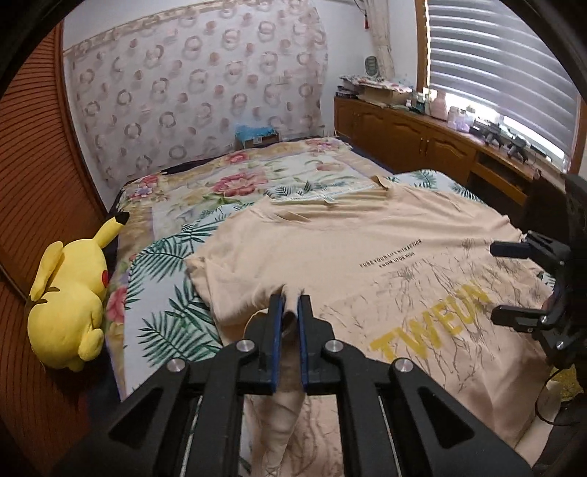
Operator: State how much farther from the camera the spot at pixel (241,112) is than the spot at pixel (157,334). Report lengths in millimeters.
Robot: about 1468 millimetres
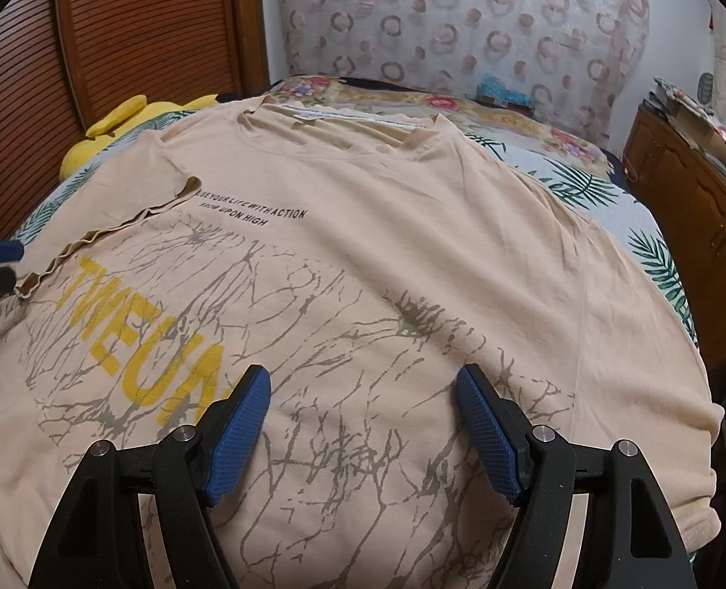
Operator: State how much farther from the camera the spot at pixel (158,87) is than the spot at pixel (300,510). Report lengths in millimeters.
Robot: about 609 millimetres
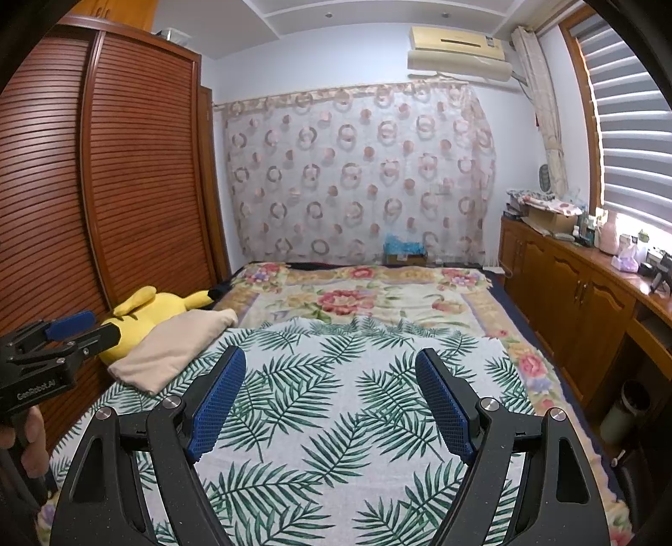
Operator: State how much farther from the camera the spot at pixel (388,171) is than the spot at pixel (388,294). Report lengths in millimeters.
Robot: about 694 millimetres
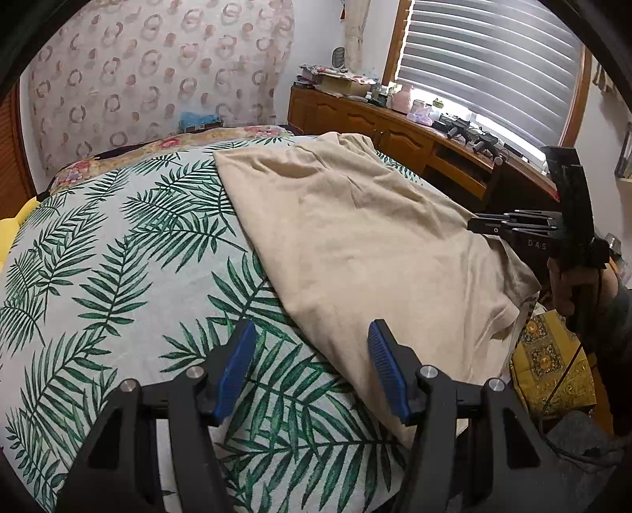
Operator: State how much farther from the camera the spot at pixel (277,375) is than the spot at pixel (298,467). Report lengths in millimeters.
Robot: about 38 millimetres
